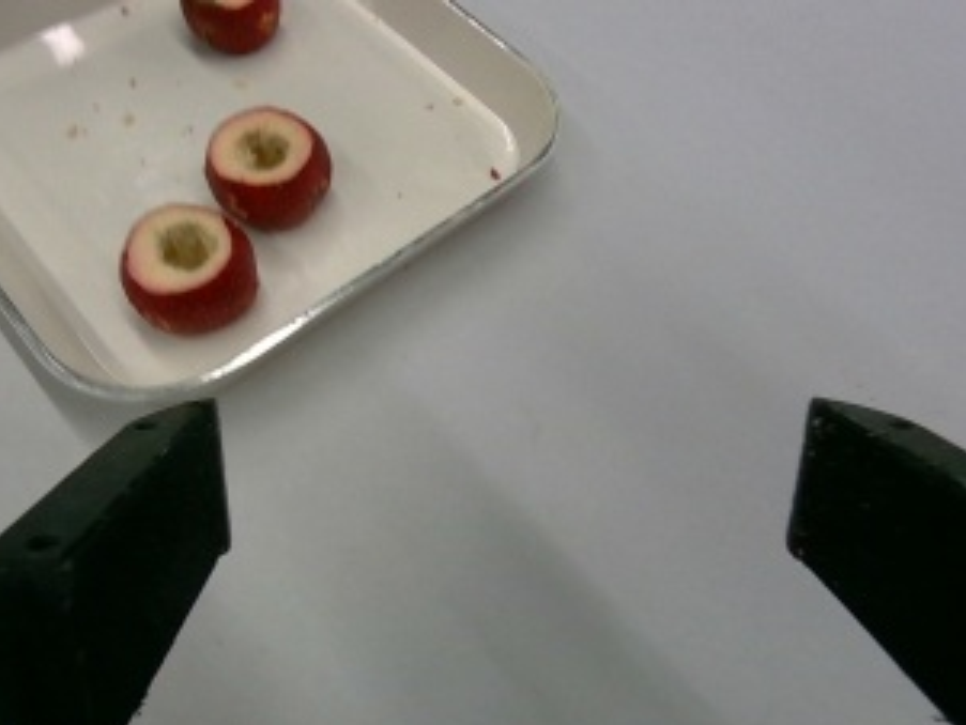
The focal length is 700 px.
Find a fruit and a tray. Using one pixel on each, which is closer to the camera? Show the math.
Fruit: at (267, 162), depth ≈ 17.8 cm
Tray: at (43, 104), depth ≈ 20.0 cm
Comparison: 17.8 < 20.0
Answer: fruit
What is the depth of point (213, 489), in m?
0.09
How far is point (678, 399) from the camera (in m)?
0.18
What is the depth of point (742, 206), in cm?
20.8
